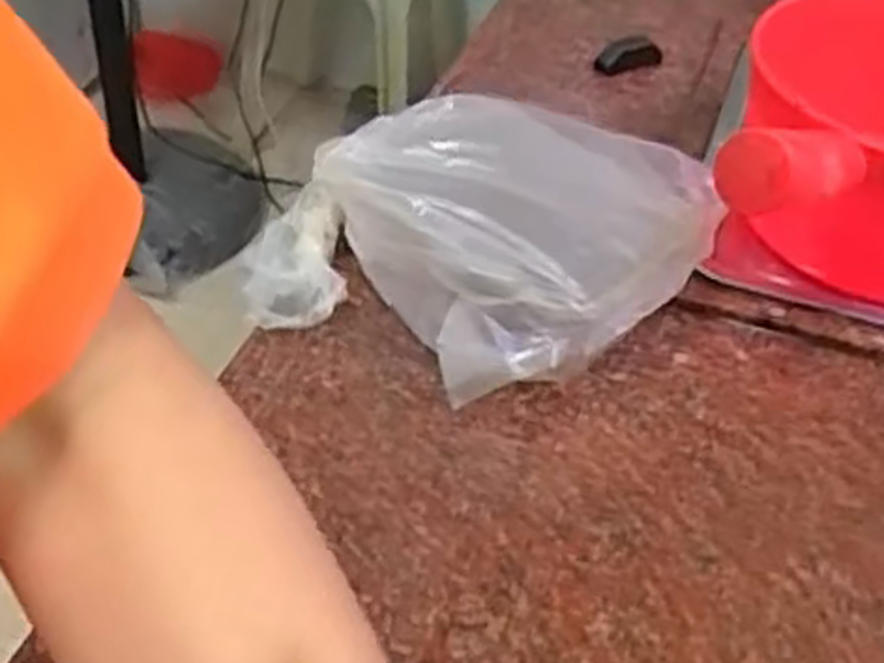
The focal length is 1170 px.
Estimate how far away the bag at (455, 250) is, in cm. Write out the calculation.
Endpoints: (249, 250), (713, 250)
Actual size ≈ 23.1 cm
Size in the image = 713 - 249 = 464 px
Depth = focal length * actual size / size in the image = 1170 * 23.1 / 464 = 58.2 cm
